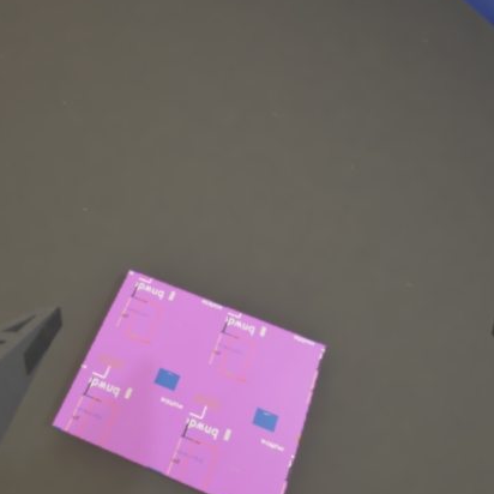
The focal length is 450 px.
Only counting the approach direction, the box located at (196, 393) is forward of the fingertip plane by 156 mm.
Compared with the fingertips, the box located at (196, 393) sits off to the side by 39 mm to the left.
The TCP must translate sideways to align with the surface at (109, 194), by 124 mm to the left.
